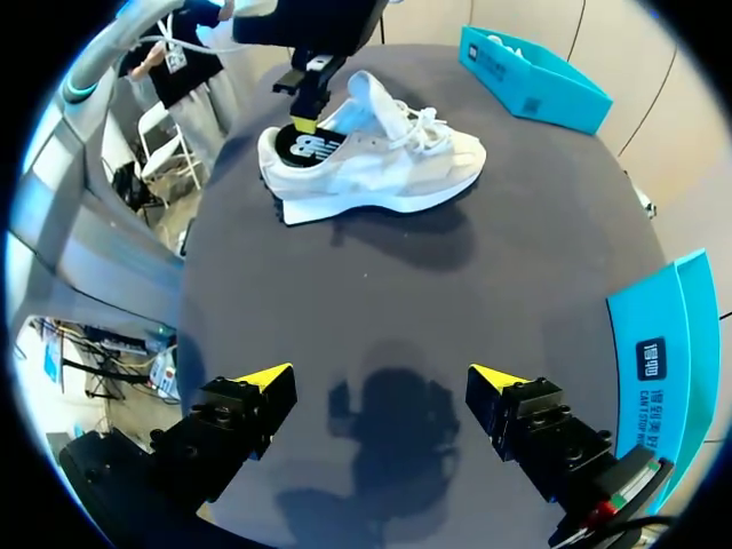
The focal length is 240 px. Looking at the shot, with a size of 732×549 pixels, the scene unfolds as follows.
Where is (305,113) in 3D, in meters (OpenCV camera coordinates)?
(-0.073, -0.160, 0.181)

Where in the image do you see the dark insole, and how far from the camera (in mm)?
(304,149), 232 mm

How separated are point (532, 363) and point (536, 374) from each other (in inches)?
0.63

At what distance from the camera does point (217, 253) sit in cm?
29.8

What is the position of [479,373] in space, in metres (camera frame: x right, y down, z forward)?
(0.047, 0.044, 0.103)

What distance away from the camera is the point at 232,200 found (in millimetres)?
329

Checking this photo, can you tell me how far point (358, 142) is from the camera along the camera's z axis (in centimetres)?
20.6

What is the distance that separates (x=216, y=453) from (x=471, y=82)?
72.6 cm

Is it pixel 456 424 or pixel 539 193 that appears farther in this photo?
pixel 539 193

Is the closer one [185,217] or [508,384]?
[508,384]

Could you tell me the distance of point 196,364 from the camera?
0.245 meters

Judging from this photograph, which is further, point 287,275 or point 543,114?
point 543,114

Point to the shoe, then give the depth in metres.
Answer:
(383, 166), 0.237 metres

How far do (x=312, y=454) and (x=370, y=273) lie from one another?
8.69 inches

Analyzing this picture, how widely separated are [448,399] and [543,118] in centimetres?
59.3

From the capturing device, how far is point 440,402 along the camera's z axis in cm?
22.3

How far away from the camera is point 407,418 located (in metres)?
0.220

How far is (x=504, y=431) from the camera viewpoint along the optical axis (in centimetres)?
7.4

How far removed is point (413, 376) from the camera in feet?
0.768
